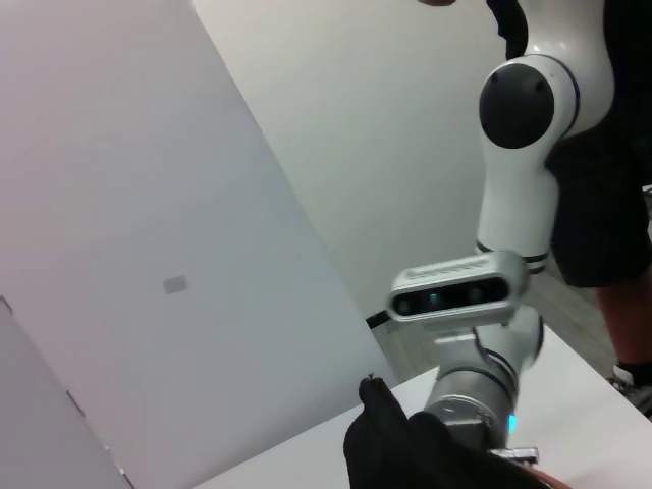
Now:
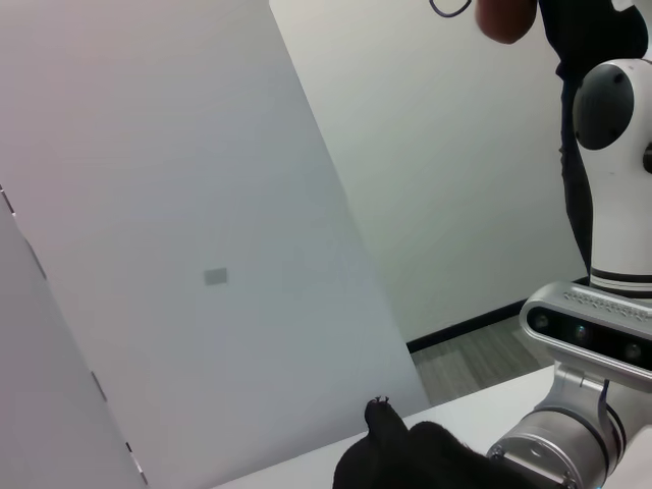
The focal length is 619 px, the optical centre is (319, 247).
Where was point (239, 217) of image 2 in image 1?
[191, 223]
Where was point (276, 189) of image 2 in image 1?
[224, 193]
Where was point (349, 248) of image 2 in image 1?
[303, 240]
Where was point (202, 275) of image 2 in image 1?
[162, 285]
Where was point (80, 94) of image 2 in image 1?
[17, 120]
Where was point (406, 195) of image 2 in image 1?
[367, 164]
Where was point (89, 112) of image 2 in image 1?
[27, 137]
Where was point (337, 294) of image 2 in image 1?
[296, 287]
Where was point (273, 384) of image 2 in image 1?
[244, 379]
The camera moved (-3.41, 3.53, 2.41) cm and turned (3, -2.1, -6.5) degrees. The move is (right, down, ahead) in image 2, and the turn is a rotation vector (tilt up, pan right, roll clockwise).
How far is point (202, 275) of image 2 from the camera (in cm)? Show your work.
Match in image 1: (162, 285)
Lens distortion: small
Without the rotation = (162, 285) rotated by (-3, 2.1, 6.5) degrees = (180, 300)
Parallax in y = 300 - 275 = 25 px
Pixels from centre = 300 - 247 = 53 px
Depth = (focal length * move down - pixels from centre * move ahead) / parallax = (619 * 3.53 - 53 * 2.41) / 25 = (2185.07 - 127.73) / 25 = 2057.34 / 25 = 82.3 cm
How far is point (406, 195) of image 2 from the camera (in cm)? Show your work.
Match in image 1: (367, 164)
Lens distortion: small
Without the rotation = (367, 164) rotated by (-3, 2.1, 6.5) degrees = (397, 204)
Parallax in x = 397 - 406 = -9 px, too small to triangulate
Depth by eye: about 244.4 cm
